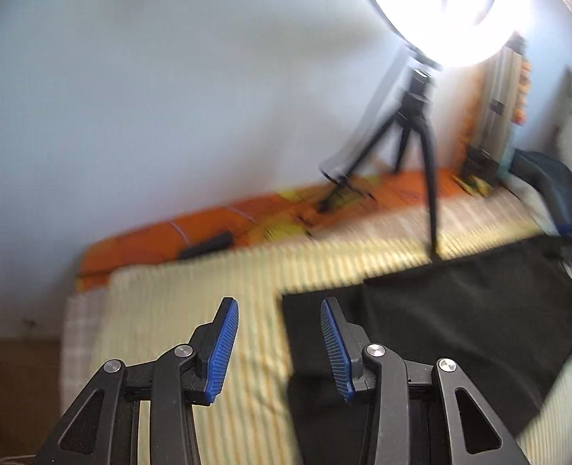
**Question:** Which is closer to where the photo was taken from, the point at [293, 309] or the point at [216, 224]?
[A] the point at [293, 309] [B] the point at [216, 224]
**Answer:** A

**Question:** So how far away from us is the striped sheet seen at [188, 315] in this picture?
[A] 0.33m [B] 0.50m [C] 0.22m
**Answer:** C

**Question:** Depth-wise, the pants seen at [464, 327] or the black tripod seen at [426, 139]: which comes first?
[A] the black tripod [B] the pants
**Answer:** B

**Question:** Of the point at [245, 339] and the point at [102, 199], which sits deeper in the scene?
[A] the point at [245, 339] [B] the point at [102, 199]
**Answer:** B

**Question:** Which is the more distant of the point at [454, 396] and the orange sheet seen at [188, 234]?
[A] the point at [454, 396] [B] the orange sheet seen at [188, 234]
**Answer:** B

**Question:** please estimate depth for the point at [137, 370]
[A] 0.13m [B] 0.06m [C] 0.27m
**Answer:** B

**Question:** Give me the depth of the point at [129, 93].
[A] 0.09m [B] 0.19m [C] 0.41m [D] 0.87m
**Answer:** B

